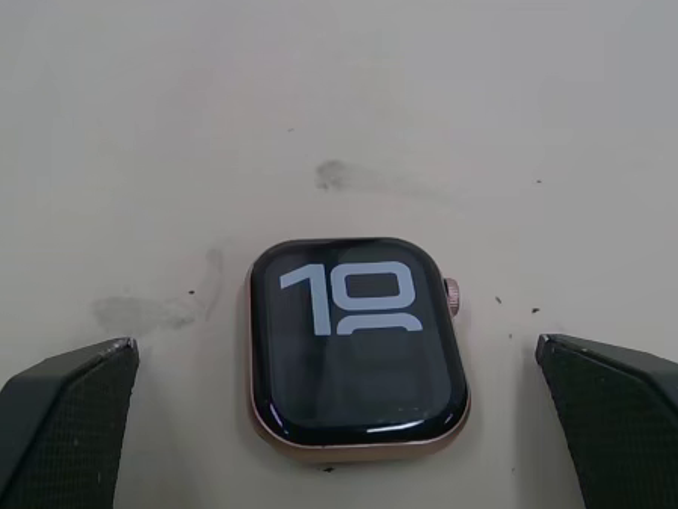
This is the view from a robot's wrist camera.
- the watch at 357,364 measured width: 3 centimetres
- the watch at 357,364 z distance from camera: 9 centimetres
